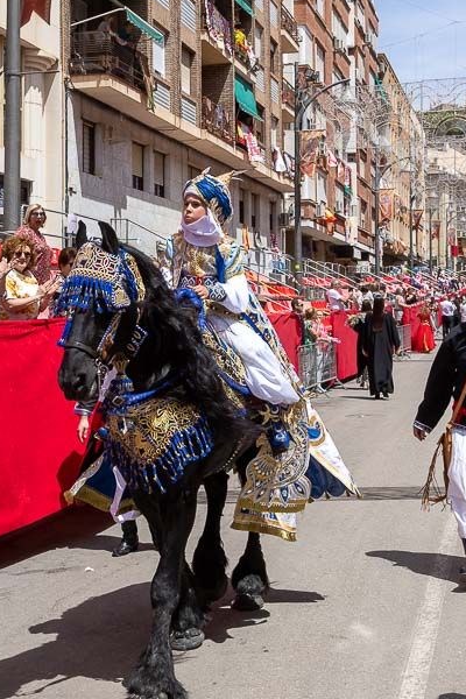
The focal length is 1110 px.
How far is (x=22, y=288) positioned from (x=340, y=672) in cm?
534

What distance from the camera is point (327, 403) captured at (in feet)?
66.7

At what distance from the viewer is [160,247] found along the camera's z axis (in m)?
12.4

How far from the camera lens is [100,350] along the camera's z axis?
4.75 metres

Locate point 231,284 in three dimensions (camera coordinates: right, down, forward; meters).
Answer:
(-0.01, -0.36, 6.08)

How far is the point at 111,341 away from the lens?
15.9ft

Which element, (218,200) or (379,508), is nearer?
(218,200)

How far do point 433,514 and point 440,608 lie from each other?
3.08m

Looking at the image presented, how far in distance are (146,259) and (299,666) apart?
2.12 m

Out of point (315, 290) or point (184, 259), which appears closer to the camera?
point (184, 259)

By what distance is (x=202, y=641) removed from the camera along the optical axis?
591 cm

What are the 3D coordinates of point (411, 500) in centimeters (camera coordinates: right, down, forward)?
(161, 134, 1029)

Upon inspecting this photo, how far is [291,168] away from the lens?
1860 inches

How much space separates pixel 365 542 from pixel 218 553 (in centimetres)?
223

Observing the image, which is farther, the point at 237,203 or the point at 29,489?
the point at 237,203

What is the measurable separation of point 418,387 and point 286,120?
27.2 m

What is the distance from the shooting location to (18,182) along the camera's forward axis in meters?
11.4

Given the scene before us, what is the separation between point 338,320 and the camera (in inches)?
1005

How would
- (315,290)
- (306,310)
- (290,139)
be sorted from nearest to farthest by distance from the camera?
(306,310) < (315,290) < (290,139)

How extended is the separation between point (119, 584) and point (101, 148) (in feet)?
70.0

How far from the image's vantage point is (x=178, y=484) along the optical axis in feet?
17.0

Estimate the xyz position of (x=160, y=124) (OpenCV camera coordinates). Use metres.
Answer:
(-2.03, -6.31, 30.64)

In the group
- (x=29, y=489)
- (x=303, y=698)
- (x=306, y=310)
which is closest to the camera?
(x=303, y=698)
